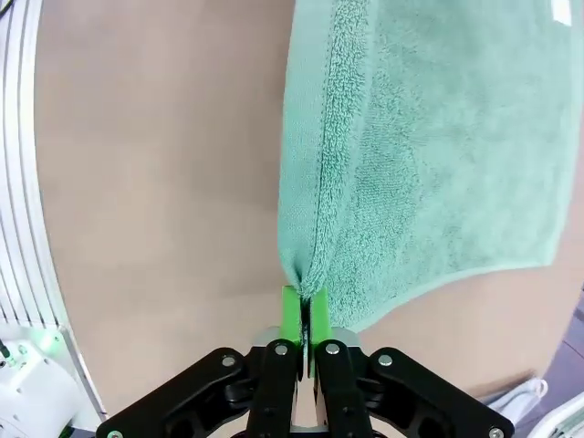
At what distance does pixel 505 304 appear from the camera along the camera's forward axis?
0.968 ft

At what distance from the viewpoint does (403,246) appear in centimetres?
25.0

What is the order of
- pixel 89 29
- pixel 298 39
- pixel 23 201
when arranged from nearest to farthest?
pixel 298 39 → pixel 89 29 → pixel 23 201

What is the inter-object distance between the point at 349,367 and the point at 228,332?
7.33 inches

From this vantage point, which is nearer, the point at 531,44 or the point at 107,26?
the point at 107,26

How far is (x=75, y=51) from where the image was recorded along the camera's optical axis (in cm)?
17.6

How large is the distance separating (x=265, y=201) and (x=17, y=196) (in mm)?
359

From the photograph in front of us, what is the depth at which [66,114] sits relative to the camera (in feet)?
0.624

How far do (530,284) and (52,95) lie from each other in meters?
0.479

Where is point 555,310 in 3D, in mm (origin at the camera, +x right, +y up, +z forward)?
(334, -108, 318)

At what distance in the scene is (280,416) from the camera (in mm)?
77

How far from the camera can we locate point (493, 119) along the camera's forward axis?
22.8 cm

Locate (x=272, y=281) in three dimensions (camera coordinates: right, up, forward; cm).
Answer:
(-1.7, -4.2, 25.1)

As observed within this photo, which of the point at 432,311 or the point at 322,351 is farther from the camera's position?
the point at 432,311

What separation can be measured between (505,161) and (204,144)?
0.801 feet

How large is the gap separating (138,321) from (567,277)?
1.544 ft

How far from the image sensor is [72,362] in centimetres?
40.0

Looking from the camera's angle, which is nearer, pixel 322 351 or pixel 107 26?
pixel 322 351

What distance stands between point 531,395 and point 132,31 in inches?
24.45

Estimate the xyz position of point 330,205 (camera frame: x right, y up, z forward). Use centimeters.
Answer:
(1.6, 0.9, 14.3)

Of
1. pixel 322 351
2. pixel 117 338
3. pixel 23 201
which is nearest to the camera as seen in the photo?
pixel 322 351

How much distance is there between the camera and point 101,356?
25.6 centimetres

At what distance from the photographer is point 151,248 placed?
0.756ft
